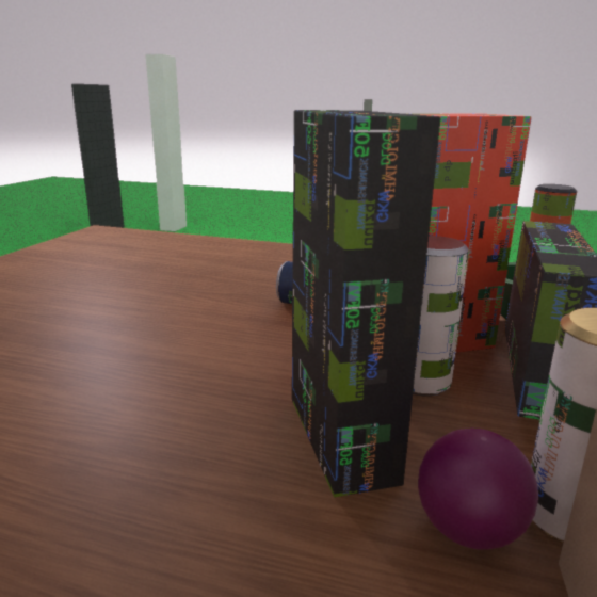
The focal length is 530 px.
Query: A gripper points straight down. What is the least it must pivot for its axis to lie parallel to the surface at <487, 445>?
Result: 82°
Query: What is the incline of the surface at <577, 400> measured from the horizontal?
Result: 90°
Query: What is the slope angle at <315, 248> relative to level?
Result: 90°
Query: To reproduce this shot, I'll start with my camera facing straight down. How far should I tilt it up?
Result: 69°
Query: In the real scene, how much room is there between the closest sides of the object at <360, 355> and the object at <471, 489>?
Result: 0.018 m
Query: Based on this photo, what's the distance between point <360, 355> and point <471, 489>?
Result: 0.093 m
